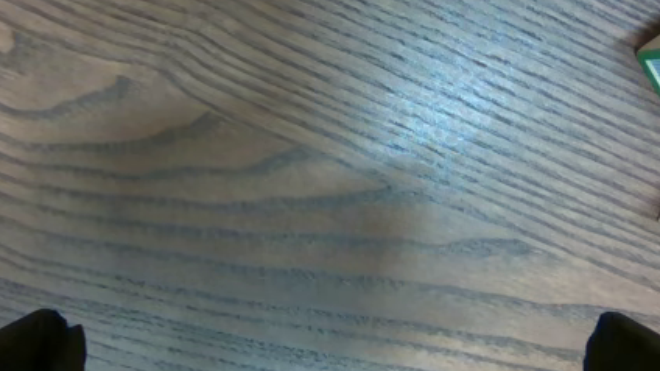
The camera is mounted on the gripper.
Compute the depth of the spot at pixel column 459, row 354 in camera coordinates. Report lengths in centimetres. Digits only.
18.6
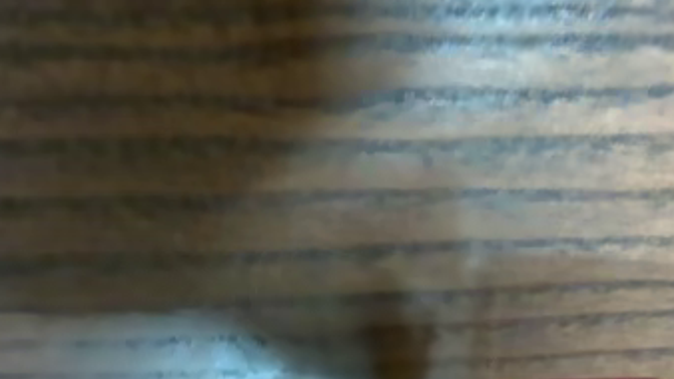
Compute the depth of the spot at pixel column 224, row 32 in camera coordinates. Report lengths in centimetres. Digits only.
7.7
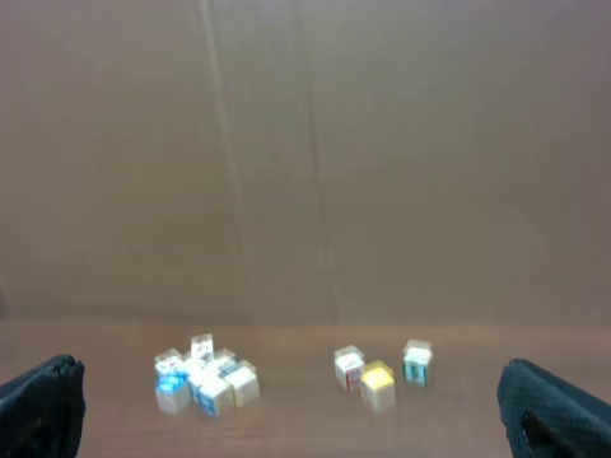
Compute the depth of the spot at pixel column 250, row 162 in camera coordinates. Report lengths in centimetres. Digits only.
64.3
